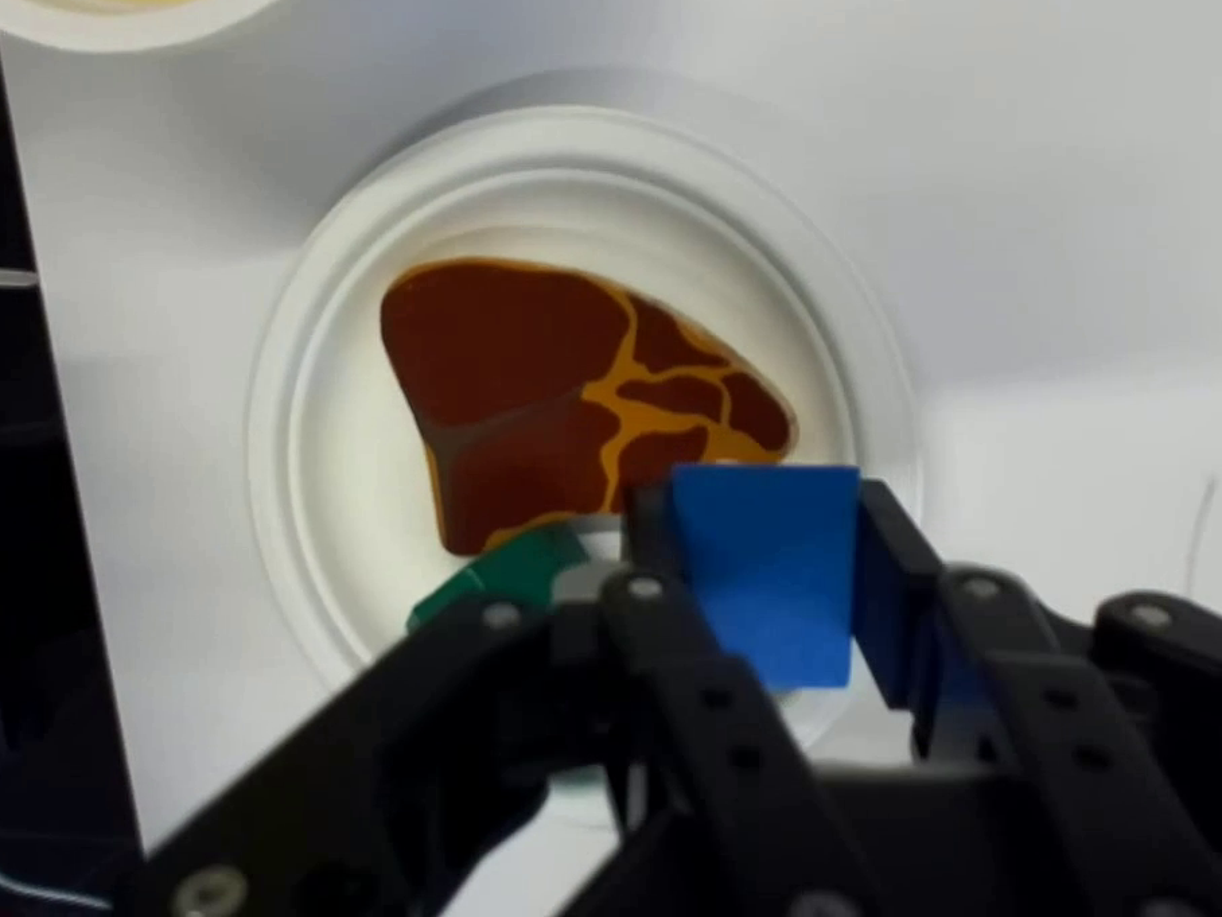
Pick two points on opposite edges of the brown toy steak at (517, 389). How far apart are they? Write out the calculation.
Real size ≈ 6.6 cm
Endpoints: (415, 421), (704, 332)
Size in pixels = √((704 − 415)² + (421 − 332)²) = 302 px
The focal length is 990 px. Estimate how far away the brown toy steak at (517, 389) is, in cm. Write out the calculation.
Distance from the camera = focal length × real size ÷ size in pixels = 990 × 6.6 ÷ 302 = 21.6 cm
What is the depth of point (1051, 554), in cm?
19.4
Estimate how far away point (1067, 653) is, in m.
0.11
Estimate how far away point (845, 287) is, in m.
0.19
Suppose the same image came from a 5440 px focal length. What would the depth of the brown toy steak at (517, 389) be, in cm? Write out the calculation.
Distance from the camera = focal length × real size ÷ size in pixels = 5440 × 6.6 ÷ 302 = 118.9 cm
